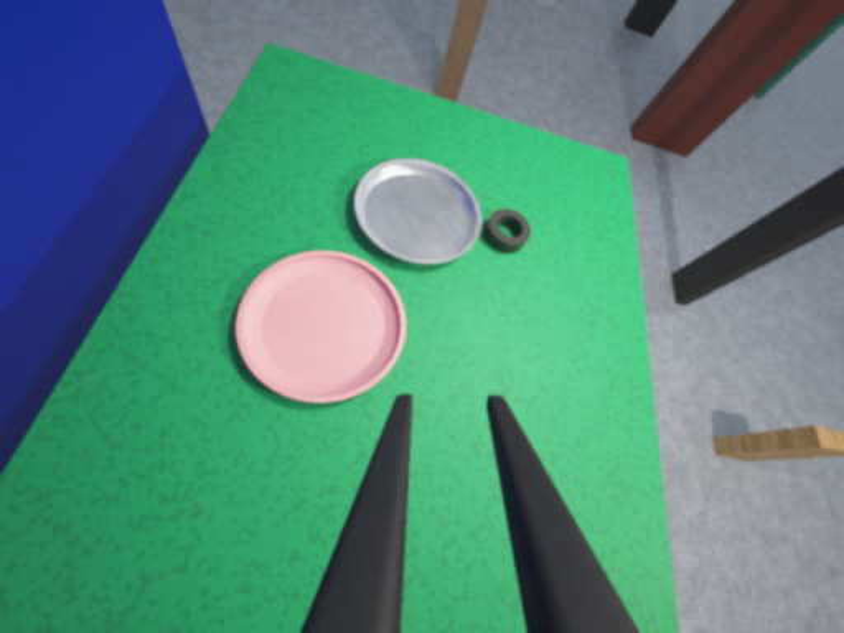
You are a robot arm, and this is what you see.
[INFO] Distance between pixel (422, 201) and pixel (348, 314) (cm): 17.5
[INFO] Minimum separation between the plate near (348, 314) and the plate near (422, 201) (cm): 2.3
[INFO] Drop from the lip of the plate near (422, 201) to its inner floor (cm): 1.3
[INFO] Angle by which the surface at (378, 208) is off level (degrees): 0
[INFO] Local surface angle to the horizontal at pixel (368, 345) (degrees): 0
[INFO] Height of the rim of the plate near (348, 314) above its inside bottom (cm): 1.2
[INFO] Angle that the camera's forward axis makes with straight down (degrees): 27
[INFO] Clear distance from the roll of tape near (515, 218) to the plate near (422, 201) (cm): 0.8
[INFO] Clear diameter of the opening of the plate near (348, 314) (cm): 14.7
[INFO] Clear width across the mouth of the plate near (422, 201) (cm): 14.8
